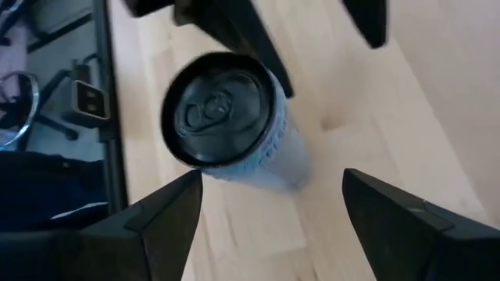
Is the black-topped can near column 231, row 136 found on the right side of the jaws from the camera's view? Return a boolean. false
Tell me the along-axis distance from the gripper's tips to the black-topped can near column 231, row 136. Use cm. 0.7
